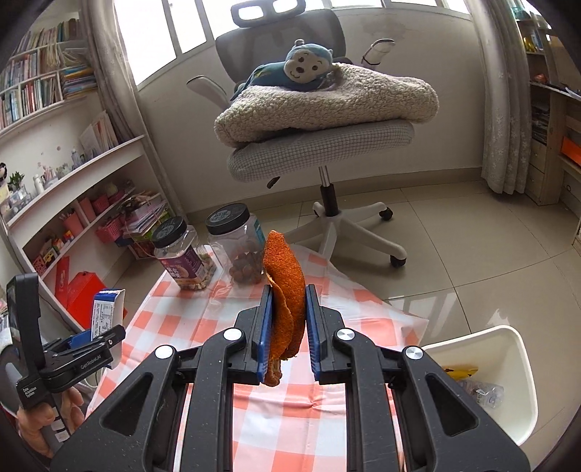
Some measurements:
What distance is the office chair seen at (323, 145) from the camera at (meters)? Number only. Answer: 0.425
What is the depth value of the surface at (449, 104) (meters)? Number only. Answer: 0.843
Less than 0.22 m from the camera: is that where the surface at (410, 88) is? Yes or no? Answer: no
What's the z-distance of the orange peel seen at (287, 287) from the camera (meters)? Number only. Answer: 0.108
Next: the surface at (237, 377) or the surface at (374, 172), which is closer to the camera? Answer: surface at (237, 377)
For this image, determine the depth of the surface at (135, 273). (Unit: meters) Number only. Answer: 1.205
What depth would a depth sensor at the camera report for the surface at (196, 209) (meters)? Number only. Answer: 1.457
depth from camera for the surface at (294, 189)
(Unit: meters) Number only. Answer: 1.311
